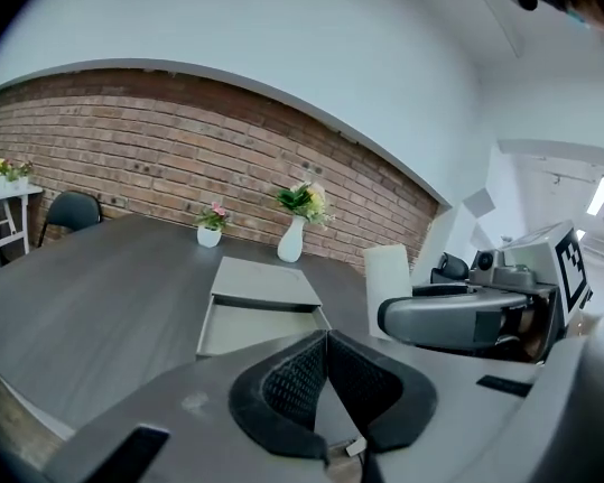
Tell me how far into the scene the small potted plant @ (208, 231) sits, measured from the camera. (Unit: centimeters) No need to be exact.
Close to 58 centimeters.
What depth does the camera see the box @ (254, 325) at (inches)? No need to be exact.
Close to 12 inches.
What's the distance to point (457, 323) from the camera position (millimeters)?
Close to 65 millimeters.
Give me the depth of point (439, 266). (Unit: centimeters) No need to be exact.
Roughly 101 centimeters from the viewpoint.
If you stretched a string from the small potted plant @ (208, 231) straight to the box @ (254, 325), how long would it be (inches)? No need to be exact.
Best guess: 16 inches.
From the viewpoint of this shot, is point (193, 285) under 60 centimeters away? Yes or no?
yes
